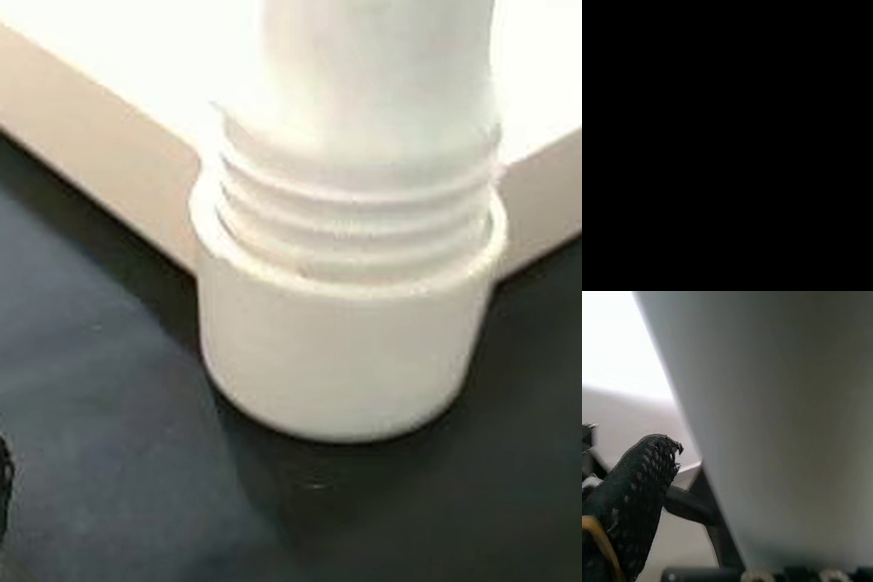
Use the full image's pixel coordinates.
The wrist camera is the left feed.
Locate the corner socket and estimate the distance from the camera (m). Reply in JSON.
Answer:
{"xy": [351, 293], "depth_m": 0.150}

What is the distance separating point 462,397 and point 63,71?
11.3 centimetres

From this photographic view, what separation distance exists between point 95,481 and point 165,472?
0.01 meters

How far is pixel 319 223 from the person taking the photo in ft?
0.47

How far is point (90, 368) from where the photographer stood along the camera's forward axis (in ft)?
0.60

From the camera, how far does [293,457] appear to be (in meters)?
0.17

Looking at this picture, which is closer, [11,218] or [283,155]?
[283,155]

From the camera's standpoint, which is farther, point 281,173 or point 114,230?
point 114,230

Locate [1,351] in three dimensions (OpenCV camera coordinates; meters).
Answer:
(-0.056, 0.012, 0.187)

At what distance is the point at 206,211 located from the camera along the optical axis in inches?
6.42

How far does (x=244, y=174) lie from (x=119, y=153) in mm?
72

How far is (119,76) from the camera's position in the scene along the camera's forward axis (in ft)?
0.68

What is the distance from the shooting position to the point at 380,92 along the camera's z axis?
12.9cm

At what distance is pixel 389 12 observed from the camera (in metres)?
0.12

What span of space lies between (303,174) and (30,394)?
0.237ft

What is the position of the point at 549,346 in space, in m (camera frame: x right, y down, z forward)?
(0.051, 0.011, 0.195)

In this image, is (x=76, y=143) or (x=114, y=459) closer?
(x=114, y=459)

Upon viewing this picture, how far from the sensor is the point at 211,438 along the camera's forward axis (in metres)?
0.17
